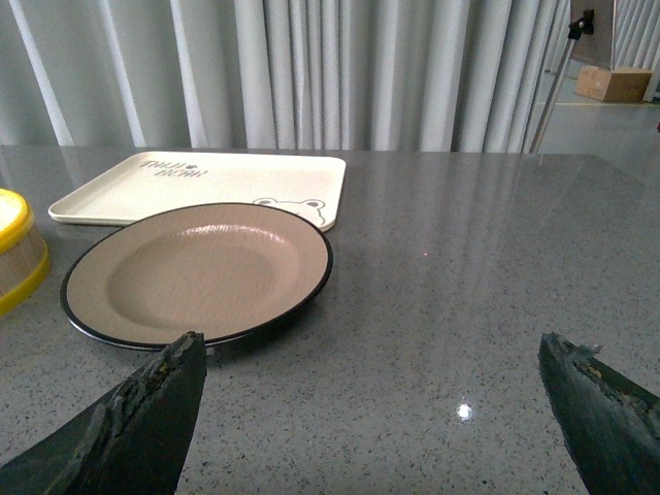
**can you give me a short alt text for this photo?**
an empty beige plate with a dark rim beside a cream tray and a yellow-trimmed container on a grey speckled table.

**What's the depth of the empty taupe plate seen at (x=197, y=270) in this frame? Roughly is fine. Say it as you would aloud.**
thirty-nine centimetres

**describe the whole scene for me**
a plate with a dark rim sits empty on a glossy grey speckled table, with a cream tray behind it and part of a yellow-trimmed container at the left edge. pale curtains hang in the background, and there's a cardboard box off to the right. two dark gripper fingers poke in from the bottom corners.

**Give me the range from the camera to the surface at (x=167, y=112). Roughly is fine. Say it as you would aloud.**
eighty centimetres

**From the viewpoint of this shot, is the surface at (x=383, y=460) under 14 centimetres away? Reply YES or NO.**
NO

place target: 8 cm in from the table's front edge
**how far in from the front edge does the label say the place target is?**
8 cm

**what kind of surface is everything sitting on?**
it's all on a shiny dark grey speckled tabletop.

